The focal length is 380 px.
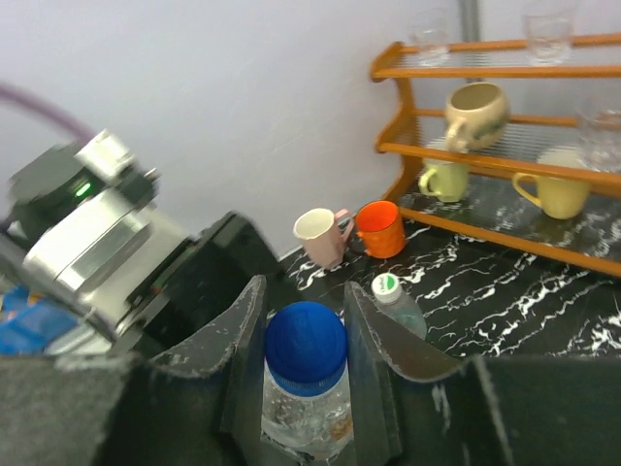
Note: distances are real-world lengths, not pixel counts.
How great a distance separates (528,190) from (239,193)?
568 mm

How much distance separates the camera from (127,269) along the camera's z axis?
192 millimetres

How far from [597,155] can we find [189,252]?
58.6 centimetres

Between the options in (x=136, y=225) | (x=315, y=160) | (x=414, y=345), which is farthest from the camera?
(x=315, y=160)

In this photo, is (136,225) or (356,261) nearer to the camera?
(136,225)

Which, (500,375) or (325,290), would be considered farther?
(325,290)

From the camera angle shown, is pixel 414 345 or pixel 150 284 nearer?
pixel 414 345

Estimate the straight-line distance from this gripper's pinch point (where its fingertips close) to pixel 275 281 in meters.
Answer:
0.085

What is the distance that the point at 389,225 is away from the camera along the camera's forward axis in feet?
2.333

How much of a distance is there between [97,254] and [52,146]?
61.9 centimetres

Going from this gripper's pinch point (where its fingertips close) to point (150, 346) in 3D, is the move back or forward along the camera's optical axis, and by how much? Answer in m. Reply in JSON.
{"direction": "forward", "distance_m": 0.039}

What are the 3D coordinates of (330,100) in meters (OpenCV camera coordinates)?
(0.033, -0.281, 0.782)

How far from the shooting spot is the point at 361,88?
2.599 feet

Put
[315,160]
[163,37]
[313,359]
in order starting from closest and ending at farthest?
[313,359]
[163,37]
[315,160]

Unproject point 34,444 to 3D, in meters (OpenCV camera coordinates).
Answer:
(-0.022, 0.016, 0.030)

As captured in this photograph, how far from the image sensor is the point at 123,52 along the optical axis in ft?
1.987

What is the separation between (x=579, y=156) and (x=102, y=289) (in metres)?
0.643

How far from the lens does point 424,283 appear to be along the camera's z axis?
0.697 meters

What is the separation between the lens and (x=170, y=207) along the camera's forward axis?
77.3 cm

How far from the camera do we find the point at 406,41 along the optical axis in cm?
77.1

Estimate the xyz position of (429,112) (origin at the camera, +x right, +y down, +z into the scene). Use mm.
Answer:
(240, -261, 790)

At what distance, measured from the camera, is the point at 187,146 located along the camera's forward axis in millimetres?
722

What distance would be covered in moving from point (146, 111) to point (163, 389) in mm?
721

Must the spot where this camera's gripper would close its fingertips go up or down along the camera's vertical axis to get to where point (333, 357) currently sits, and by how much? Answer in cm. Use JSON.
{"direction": "down", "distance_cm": 2.0}

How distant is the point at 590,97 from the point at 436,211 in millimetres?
338

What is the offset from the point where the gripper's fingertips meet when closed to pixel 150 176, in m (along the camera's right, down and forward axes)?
(-0.074, -0.048, 0.027)

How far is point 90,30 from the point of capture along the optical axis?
0.575 meters
